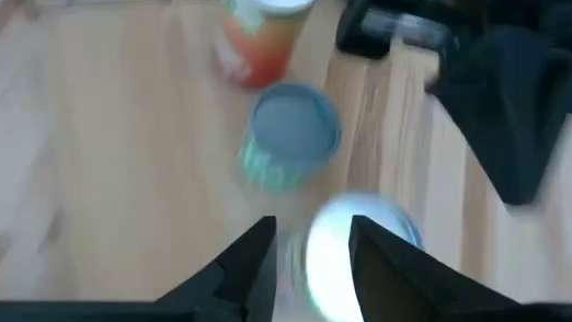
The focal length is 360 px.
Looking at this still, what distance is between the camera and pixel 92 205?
0.229 metres

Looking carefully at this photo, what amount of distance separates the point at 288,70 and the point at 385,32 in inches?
6.62

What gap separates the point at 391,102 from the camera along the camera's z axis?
1.208ft

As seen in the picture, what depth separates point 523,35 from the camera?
157 millimetres

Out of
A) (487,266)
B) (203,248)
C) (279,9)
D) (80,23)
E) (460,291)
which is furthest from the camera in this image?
(487,266)

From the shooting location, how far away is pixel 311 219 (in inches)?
10.17

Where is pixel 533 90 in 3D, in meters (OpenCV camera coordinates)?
(0.108, -0.031, 0.158)

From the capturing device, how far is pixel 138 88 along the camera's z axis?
0.847 ft

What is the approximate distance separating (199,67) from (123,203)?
0.115 m

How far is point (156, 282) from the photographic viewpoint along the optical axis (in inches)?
8.77

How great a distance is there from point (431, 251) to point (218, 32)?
0.263 m

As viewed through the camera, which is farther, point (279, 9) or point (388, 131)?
point (388, 131)

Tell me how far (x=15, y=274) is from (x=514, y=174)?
0.312 m

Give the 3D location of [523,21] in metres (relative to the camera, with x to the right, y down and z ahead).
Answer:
(0.102, -0.060, 0.156)

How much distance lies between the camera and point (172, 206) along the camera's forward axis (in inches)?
9.38

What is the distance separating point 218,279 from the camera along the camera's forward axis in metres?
0.065

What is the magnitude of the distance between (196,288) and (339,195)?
0.215 metres

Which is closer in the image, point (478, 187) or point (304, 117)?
point (304, 117)

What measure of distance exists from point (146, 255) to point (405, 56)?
0.325 meters

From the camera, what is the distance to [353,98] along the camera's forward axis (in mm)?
358

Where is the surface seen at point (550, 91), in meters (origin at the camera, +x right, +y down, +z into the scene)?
(0.114, -0.030, 0.155)

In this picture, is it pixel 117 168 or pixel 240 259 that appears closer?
pixel 240 259

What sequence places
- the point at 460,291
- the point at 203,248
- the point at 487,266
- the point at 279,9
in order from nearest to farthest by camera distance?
the point at 460,291
the point at 279,9
the point at 203,248
the point at 487,266
